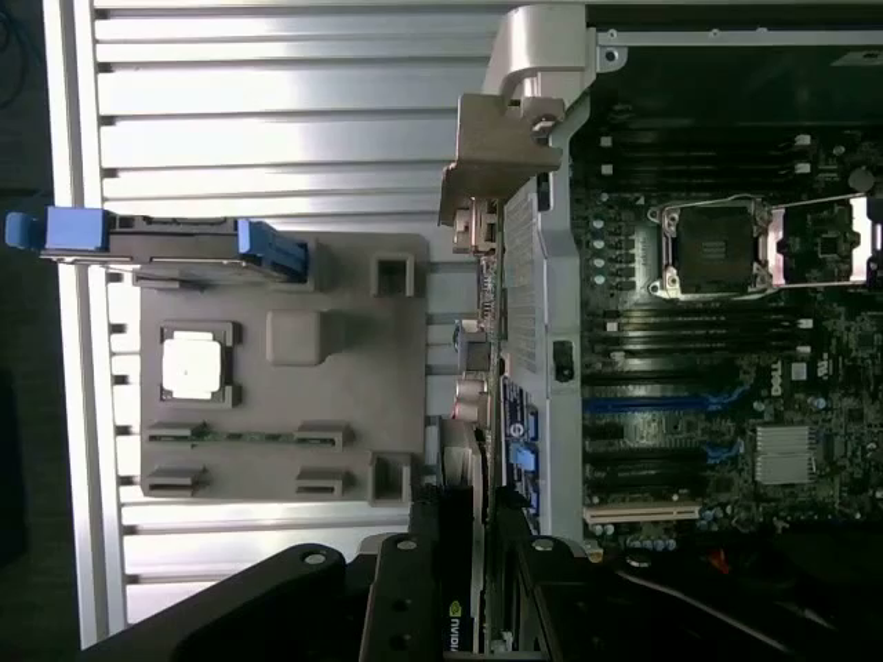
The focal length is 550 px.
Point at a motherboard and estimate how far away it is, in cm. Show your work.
Position in the image: (727, 244)
Endpoints: (727, 131), (727, 534)
Size in pixels = 534 - 131 = 403 px
Actual size: about 30.8 cm
Distance = focal length * actual size / size in pixels = 550 * 30.8 / 403 = 42.0 cm
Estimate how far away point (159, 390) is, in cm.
41.1
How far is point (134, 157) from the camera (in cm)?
41.7
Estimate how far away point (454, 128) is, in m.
0.421
